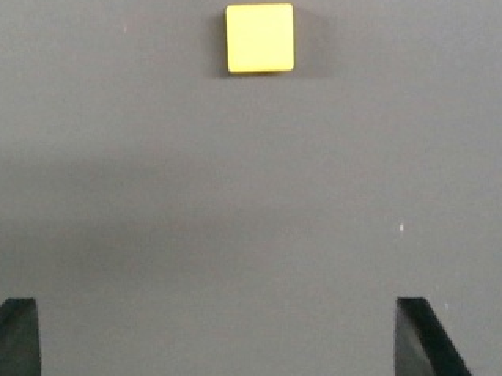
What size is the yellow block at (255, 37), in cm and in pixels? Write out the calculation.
True size ≈ 5.0 cm
Endpoints: (226, 39), (292, 36)
Apparent size = √((292 − 226)² + (39 − 36)²) = 66 px
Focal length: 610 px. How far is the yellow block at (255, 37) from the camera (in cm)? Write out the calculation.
Depth = focal length × true size / apparent size = 610 × 5.0 / 66 = 46.2 cm
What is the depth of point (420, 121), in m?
0.521
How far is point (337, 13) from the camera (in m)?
0.508
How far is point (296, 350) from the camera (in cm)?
55.7
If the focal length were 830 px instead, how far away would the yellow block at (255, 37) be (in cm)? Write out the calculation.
Depth = focal length × true size / apparent size = 830 × 5.0 / 66 = 62.9 cm
